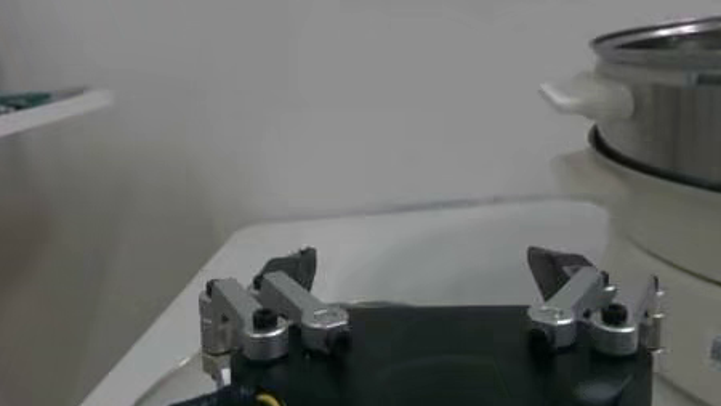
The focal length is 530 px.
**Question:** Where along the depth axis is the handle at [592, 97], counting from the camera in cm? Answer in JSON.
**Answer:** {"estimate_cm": 32.9}

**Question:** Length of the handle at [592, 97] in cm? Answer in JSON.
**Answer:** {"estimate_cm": 5.5}

